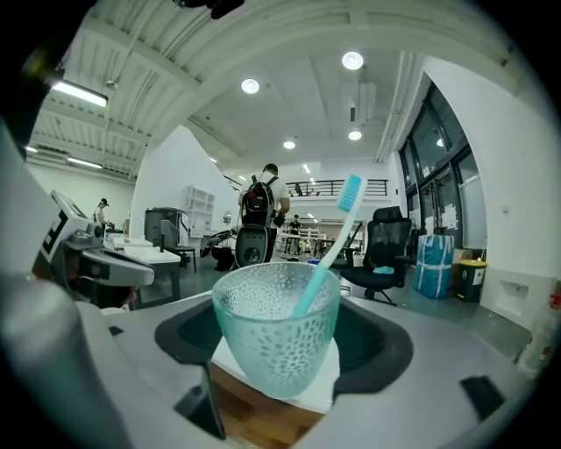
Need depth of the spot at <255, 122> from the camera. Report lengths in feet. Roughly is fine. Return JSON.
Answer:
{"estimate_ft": 15}
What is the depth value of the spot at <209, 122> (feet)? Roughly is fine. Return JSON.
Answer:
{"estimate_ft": 14}
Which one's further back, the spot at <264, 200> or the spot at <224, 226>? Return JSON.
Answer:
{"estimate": "spot at <224, 226>"}
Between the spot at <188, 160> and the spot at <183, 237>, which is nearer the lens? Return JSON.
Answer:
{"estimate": "spot at <183, 237>"}
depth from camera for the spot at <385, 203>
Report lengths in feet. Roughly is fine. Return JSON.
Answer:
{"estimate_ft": 14}
